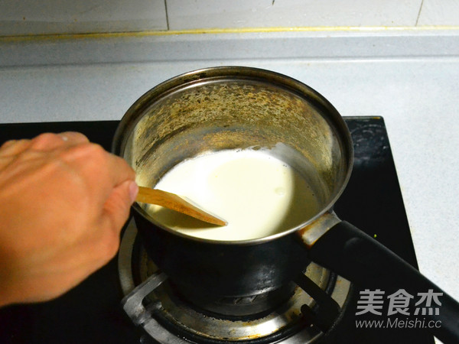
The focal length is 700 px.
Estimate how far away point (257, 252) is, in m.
0.422
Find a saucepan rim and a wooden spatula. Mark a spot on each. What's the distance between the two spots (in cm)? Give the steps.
Saucepan rim: at (238, 75), depth ≈ 52.7 cm
Wooden spatula: at (175, 204), depth ≈ 49.0 cm
Gap in the image plane ≈ 10.6 cm
Depth gap = 52.7 - 49.0 = 3.7 cm
Straight-line distance = √(gap in the image plane² + depth gap²) = √(10.6² + 3.7²) = 11.2 cm
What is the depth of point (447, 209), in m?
0.556
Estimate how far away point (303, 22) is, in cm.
64.4
